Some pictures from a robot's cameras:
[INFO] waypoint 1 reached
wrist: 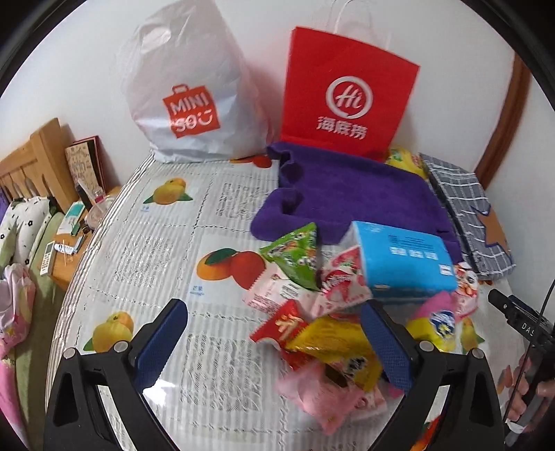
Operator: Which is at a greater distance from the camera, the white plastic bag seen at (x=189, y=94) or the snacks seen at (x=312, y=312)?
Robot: The white plastic bag, by depth.
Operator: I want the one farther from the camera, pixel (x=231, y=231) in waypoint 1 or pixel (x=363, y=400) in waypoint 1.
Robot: Pixel (x=231, y=231) in waypoint 1 is the more distant one.
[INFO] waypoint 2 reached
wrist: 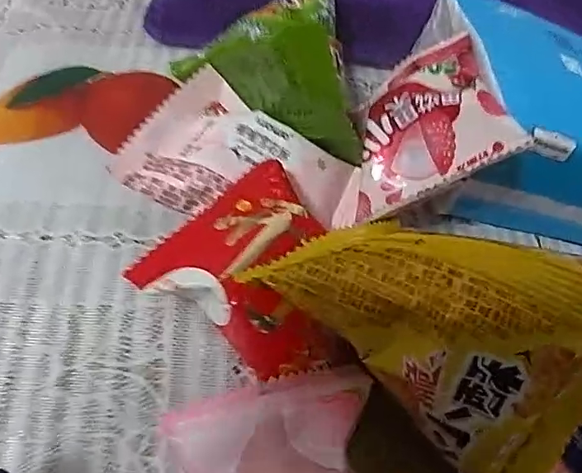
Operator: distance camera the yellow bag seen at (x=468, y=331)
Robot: The yellow bag seen at (x=468, y=331) sits about 93 millimeters away.
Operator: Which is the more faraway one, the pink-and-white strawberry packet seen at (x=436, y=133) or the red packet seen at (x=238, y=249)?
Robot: It would be the pink-and-white strawberry packet.
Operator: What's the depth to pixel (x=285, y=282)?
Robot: Maybe 108 millimeters.
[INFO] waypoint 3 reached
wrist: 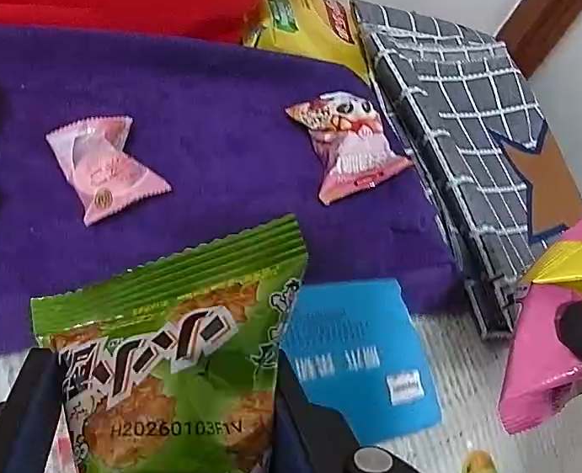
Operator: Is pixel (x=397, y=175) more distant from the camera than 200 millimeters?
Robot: Yes.
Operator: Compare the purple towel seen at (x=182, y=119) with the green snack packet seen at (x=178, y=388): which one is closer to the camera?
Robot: That's the green snack packet.
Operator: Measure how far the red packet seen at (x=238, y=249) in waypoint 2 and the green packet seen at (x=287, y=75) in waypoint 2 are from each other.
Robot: I get 59 millimeters.
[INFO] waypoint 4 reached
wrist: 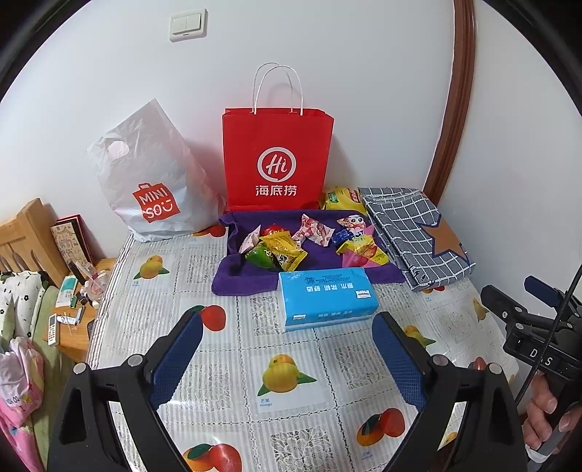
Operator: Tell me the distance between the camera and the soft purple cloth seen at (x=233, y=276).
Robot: Its depth is about 390 millimeters.
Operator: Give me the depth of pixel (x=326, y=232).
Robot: 519 millimeters.
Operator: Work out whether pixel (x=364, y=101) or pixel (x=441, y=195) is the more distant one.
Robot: My answer is pixel (x=441, y=195).
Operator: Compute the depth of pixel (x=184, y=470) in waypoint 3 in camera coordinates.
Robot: Pixel (x=184, y=470) in waypoint 3 sits about 90 millimeters away.
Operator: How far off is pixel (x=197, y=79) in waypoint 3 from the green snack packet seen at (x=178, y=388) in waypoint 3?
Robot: About 325 millimeters, straight-line.
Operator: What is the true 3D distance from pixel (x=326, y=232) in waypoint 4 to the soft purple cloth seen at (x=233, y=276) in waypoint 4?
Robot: Estimated: 246 millimeters.
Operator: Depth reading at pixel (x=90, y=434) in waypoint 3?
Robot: 91 millimeters from the camera.
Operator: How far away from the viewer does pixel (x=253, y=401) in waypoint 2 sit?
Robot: The depth is 124 millimeters.
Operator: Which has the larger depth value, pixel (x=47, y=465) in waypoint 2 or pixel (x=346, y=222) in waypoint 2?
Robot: Pixel (x=346, y=222) in waypoint 2 is farther.
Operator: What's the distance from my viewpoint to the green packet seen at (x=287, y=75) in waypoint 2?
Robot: Approximately 151 millimeters.
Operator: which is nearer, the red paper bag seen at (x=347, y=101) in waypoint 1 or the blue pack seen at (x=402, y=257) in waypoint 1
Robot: The blue pack is nearer.
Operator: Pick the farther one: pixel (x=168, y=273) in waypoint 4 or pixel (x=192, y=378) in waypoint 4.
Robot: Pixel (x=168, y=273) in waypoint 4 is further away.
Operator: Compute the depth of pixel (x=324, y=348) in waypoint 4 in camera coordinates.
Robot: Roughly 333 millimeters from the viewpoint.
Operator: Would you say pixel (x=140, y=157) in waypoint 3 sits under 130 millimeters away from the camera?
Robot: No.
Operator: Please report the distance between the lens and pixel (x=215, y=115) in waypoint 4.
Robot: Around 452 millimeters.
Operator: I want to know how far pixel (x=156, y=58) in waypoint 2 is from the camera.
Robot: I'd estimate 208 millimeters.
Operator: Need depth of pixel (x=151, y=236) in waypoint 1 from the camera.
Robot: Close to 261 millimeters.
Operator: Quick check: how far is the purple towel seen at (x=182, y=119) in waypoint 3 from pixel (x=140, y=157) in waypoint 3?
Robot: Approximately 53 millimeters.
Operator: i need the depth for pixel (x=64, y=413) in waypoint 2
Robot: Depth: 119 millimeters.
